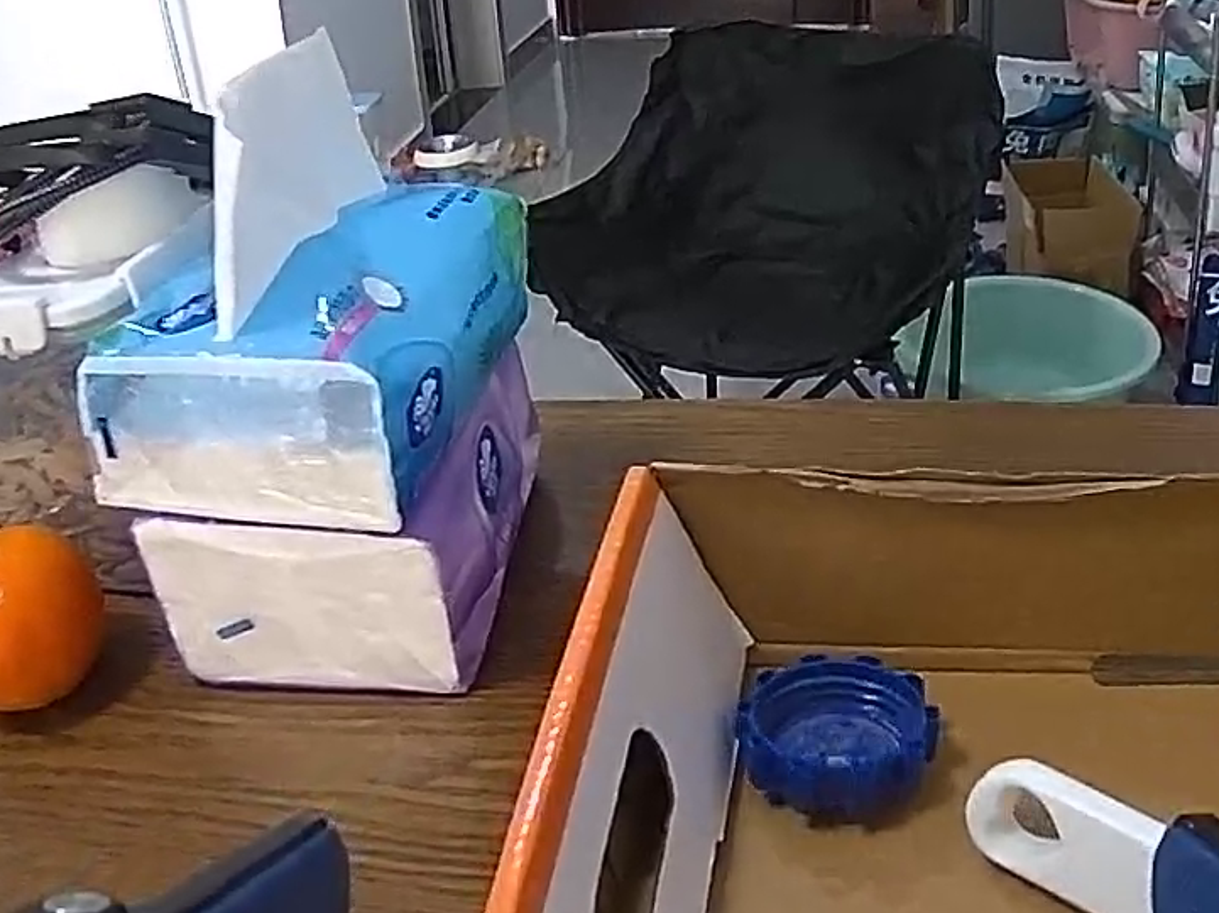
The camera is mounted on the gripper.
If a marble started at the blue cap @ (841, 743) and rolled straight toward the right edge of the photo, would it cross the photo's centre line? no
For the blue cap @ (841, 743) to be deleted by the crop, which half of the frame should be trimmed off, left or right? right
